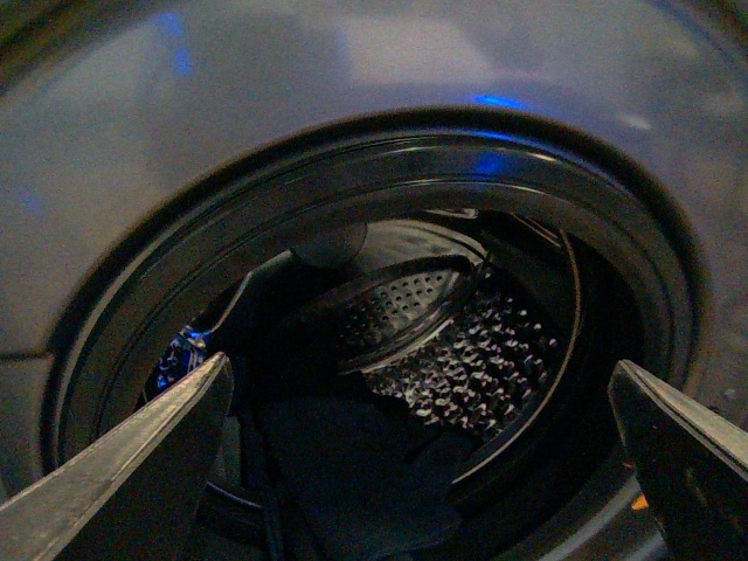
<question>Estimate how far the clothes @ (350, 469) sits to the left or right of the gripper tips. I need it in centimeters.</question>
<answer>left 3.4</answer>
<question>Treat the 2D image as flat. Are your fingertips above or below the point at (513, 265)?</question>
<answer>below</answer>
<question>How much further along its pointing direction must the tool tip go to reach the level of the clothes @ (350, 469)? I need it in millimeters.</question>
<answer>237</answer>
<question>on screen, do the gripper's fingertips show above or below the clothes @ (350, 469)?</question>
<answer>above</answer>
